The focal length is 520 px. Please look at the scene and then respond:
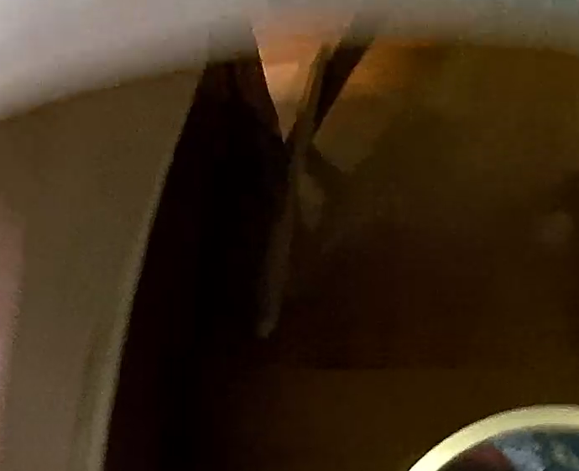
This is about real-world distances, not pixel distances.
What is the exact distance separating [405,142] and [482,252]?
0.163 metres

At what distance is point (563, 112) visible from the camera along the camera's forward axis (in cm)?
54.8

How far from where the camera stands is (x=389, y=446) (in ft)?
1.276

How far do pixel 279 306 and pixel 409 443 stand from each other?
0.176m

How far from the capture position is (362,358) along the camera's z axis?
0.437m

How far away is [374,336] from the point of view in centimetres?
44.6

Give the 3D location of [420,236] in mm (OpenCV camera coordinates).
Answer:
(126, 0, 492)

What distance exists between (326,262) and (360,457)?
0.620 feet

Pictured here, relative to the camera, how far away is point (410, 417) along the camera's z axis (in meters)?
0.397

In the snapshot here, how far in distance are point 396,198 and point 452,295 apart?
0.124 meters

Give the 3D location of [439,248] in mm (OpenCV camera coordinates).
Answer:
(142, 10, 481)

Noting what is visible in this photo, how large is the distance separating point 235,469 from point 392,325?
0.619 ft

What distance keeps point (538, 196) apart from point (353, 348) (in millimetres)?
249

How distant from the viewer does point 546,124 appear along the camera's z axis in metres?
0.542

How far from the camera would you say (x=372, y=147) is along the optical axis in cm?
56.9

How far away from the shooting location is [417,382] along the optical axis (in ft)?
1.353

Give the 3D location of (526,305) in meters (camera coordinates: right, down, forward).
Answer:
(0.213, 0.058, 0.428)

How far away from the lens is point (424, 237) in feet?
1.612
